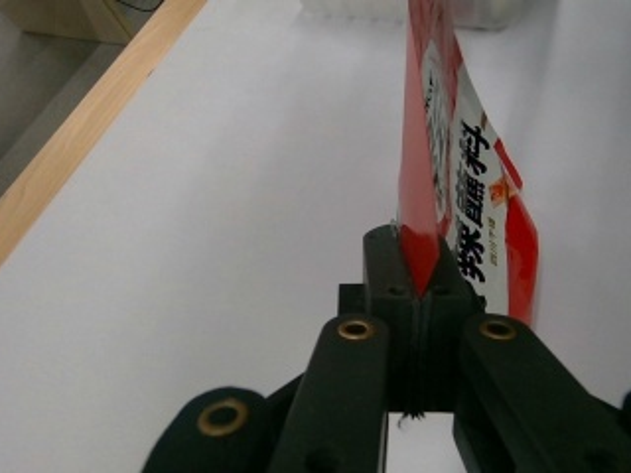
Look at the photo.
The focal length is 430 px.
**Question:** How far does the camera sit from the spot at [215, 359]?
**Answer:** Roughly 29 cm from the viewpoint.

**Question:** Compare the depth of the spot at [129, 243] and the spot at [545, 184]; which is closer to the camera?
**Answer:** The spot at [545, 184] sits closer.

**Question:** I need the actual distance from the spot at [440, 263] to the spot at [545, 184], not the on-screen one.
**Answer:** Roughly 22 cm.

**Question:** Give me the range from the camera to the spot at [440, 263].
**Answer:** The depth is 10 cm.

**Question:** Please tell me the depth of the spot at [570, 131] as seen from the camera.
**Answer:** The spot at [570, 131] sits about 29 cm away.

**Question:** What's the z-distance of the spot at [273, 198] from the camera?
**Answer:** Approximately 34 cm.

